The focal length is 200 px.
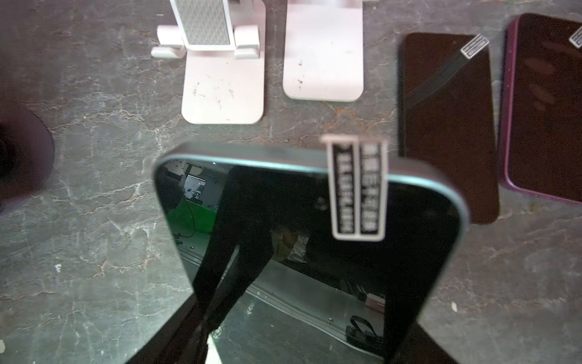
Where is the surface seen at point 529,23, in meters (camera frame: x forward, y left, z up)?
(0.176, -0.209, 0.123)

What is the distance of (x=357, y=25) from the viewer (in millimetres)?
177

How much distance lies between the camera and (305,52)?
173 millimetres

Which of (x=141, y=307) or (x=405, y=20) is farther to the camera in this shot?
(x=405, y=20)

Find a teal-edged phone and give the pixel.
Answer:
(299,220)

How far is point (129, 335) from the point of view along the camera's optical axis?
0.14 metres

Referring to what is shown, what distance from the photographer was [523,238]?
157 millimetres

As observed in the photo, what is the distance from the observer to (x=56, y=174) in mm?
163

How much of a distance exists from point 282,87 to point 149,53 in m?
0.12

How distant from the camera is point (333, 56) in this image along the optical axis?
173 mm

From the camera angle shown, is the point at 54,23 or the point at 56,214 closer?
the point at 56,214

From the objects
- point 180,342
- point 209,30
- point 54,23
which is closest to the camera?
point 180,342

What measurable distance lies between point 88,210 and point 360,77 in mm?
238

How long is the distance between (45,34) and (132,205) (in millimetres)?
173

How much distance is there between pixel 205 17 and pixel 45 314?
8.78 inches

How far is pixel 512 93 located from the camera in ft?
0.55

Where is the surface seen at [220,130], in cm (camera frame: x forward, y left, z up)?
(17.0, 5.6, 3.6)

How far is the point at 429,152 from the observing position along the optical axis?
161 mm
